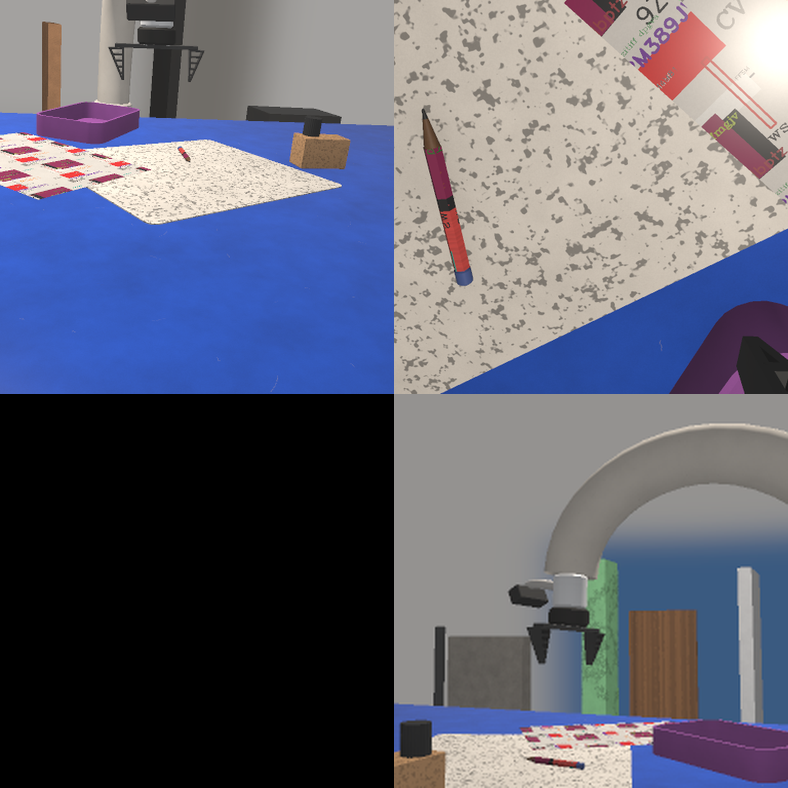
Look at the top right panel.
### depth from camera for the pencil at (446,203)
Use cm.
I'd estimate 23.1 cm.

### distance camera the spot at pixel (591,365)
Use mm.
Maybe 286 mm.

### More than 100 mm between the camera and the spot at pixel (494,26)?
yes

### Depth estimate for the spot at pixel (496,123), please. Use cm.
The camera is 22.1 cm from the spot at pixel (496,123).

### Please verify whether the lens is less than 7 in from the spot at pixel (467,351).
no

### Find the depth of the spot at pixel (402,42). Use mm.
Its depth is about 207 mm.

